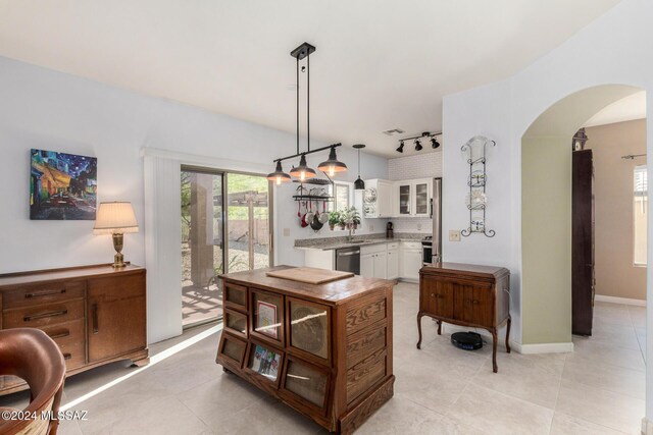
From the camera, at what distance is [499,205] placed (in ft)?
10.6

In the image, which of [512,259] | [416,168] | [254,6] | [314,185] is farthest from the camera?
[416,168]

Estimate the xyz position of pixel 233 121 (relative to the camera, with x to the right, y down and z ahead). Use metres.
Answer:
(-1.28, -1.31, 4.18)

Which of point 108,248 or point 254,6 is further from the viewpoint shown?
point 108,248

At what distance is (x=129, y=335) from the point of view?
9.39ft

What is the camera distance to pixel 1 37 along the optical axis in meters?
2.32

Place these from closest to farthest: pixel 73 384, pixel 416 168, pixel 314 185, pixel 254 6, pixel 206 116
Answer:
pixel 254 6 → pixel 73 384 → pixel 206 116 → pixel 314 185 → pixel 416 168

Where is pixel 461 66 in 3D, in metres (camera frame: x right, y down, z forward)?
(1.26, -1.41, 2.86)

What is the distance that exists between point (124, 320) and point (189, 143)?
2.09 meters

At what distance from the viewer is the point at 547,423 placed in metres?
2.04

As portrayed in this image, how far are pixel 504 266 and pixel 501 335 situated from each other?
76 cm

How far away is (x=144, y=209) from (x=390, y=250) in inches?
172

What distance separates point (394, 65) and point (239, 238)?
297 centimetres

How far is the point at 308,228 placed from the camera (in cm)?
528

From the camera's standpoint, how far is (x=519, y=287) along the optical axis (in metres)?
3.08

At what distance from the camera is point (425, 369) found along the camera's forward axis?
9.21ft

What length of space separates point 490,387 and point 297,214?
11.3ft

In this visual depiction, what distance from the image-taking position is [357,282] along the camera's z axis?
2.35m

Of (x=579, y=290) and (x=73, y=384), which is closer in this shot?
(x=73, y=384)

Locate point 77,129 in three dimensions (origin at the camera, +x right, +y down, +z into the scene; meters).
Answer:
(-2.41, -0.85, 2.96)

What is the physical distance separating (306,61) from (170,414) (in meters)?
3.00

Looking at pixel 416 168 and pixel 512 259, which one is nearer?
pixel 512 259

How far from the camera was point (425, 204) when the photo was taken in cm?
627
